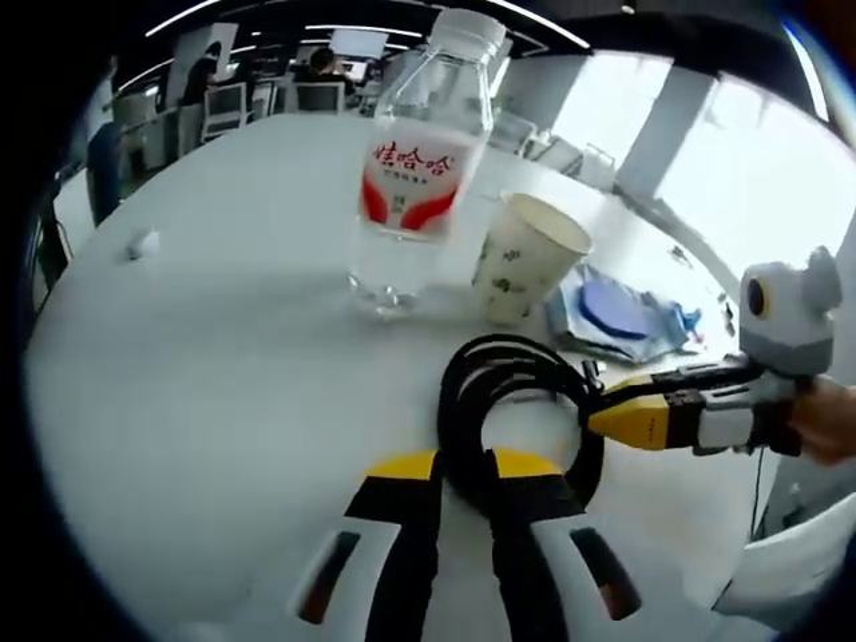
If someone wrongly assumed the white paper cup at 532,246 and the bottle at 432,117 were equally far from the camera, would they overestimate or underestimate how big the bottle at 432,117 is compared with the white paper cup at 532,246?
Overestimate
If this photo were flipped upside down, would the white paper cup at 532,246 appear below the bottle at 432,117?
No
